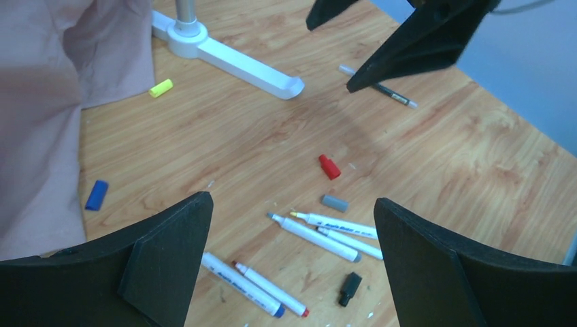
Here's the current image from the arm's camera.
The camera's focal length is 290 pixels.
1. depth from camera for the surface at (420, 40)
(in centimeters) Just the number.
19
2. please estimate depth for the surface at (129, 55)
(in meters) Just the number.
0.39
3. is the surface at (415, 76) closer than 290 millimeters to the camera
no
